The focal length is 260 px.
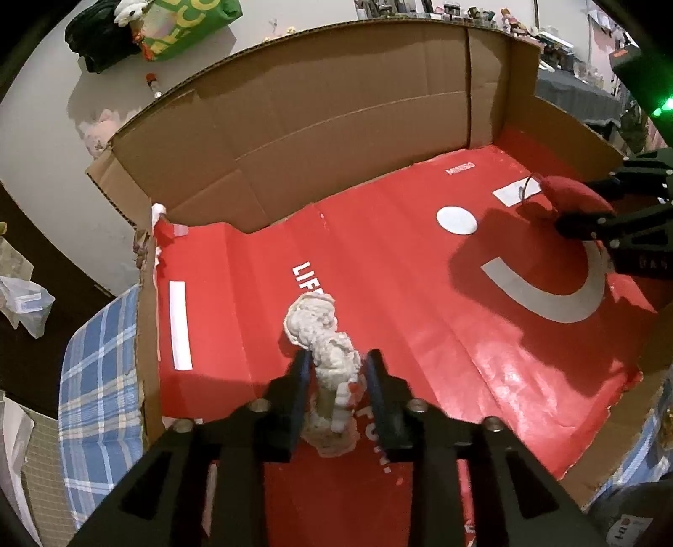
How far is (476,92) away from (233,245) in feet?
0.844

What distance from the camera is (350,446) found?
0.323 ft

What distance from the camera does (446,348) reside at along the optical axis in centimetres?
13.0

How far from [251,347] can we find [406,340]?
0.087 metres

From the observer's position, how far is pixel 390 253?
0.169 metres

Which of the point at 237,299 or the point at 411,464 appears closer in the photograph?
the point at 411,464

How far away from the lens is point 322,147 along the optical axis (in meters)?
0.170

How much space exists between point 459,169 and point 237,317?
22.3 cm

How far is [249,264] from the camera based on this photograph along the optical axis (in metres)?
0.182

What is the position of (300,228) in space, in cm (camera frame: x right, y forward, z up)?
(-2.9, 19.8, 5.0)

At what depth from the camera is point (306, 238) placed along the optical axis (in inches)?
7.53

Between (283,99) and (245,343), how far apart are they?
15.5 cm

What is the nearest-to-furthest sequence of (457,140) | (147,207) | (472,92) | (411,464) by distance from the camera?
(411,464) → (147,207) → (472,92) → (457,140)

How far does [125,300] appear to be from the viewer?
217mm

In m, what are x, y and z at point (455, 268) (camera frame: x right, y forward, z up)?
(0.076, 0.153, 0.015)

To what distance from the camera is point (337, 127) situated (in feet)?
0.530

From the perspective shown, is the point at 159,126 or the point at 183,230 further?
the point at 183,230

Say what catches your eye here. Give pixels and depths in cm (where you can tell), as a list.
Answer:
- checked cloth (97, 379)
- red liner (421, 337): 13.7 cm
- cream toy (326, 337): 10.9 cm
